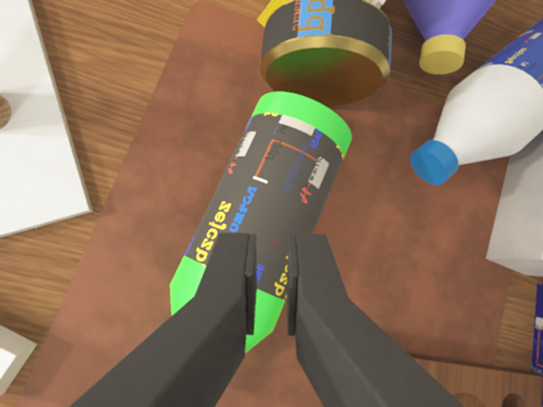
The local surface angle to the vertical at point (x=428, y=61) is 0 degrees.
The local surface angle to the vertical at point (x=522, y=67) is 59 degrees.
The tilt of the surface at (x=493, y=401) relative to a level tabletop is 0 degrees.
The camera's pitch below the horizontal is 76 degrees.
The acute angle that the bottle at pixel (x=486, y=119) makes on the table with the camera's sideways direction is 38 degrees.
